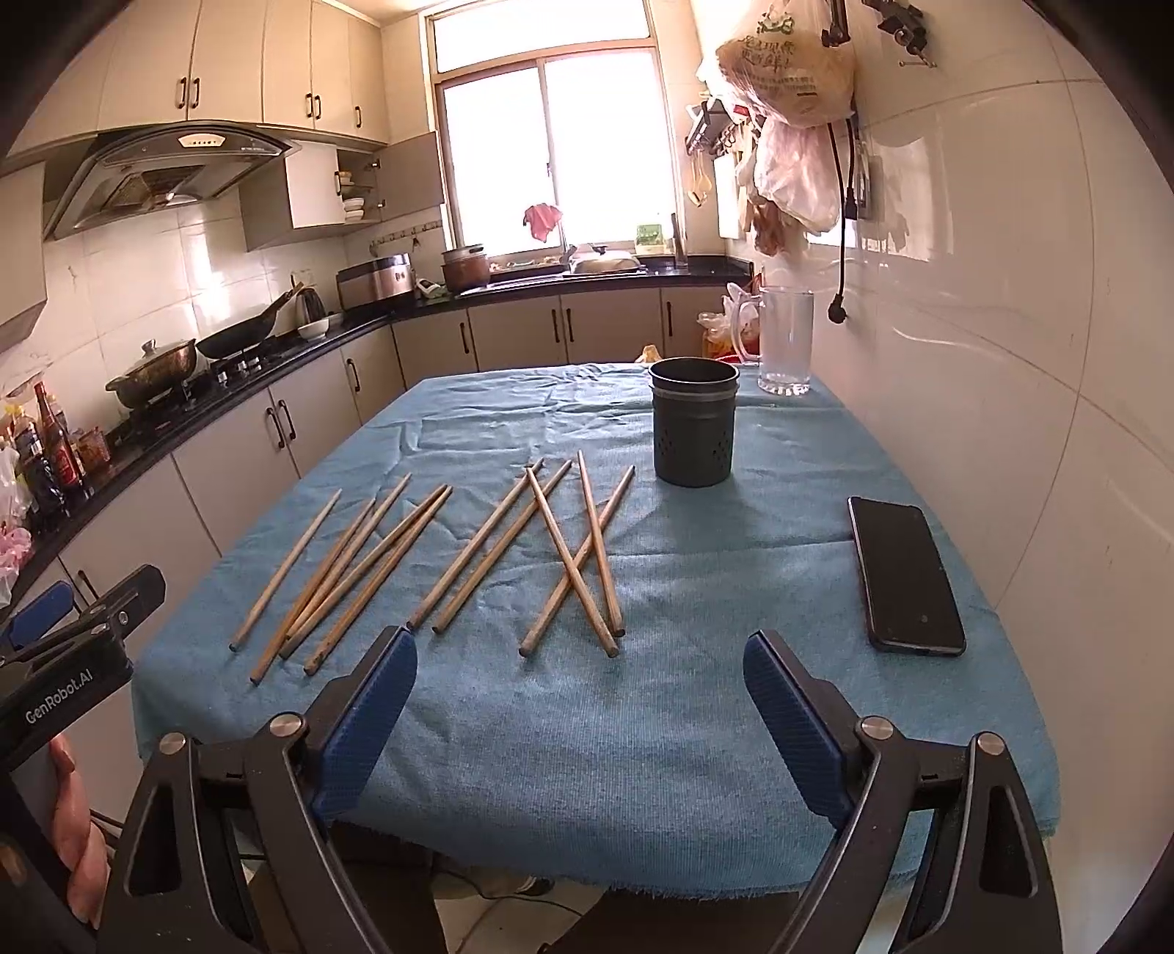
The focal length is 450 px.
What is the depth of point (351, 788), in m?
0.068
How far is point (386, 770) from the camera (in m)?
0.190
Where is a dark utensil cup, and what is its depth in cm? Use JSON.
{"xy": [695, 392], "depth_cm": 35.1}
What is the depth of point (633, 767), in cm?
19.1
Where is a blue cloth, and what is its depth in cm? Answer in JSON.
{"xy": [637, 770], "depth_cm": 19.0}
